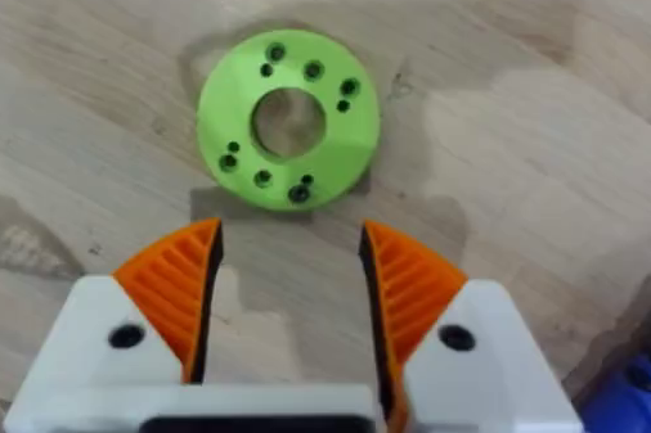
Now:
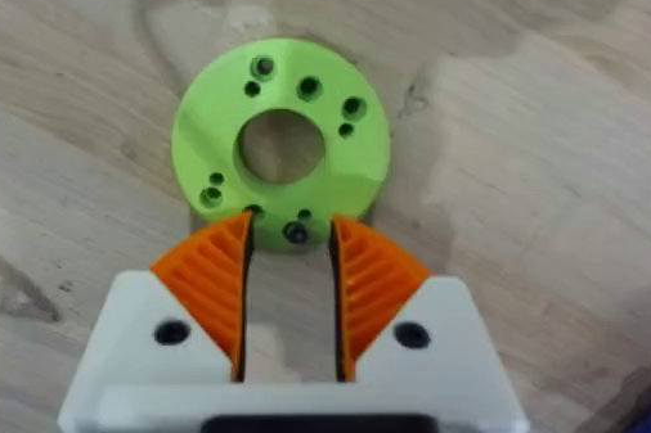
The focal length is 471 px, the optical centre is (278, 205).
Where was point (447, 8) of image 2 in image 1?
[426, 9]
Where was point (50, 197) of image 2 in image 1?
[88, 167]
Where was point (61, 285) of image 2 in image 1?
[91, 249]
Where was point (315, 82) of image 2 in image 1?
[319, 66]
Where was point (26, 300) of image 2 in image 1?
[59, 262]
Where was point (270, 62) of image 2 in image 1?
[282, 48]
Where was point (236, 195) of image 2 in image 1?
[249, 162]
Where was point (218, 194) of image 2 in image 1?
[233, 162]
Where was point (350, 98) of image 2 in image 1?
[347, 79]
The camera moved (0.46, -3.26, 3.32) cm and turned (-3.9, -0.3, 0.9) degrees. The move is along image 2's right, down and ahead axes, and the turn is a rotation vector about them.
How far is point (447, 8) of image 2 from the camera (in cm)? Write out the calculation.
Match in image 1: (426, 9)
Lens distortion: small
Without the rotation = (426, 9) rotated by (3.9, 0.3, -0.9) degrees = (430, -33)
Shift in y = -33 − 8 = -41 px
Pixels from centre = -33 − 205 = -238 px
Depth = (focal length × move down − pixels from centre × move ahead) ÷ shift = (471 × (-3.26) − (-238) × 3.32) ÷ (-41) = (-1535.46 − (-790.16)) ÷ (-41) = -745.3 ÷ (-41) = 18.2 cm
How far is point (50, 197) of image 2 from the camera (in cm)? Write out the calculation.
Match in image 1: (88, 167)
Lens distortion: small
Without the rotation = (88, 167) rotated by (3.9, 0.3, -0.9) degrees = (89, 138)
Shift in y = 138 − 197 = -59 px
Pixels from centre = 138 − 205 = -67 px
Depth = (focal length × move down − pixels from centre × move ahead) ÷ shift = (471 × (-3.26) − (-67) × 3.32) ÷ (-59) = (-1535.46 − (-222.44)) ÷ (-59) = -1313.02 ÷ (-59) = 22.3 cm
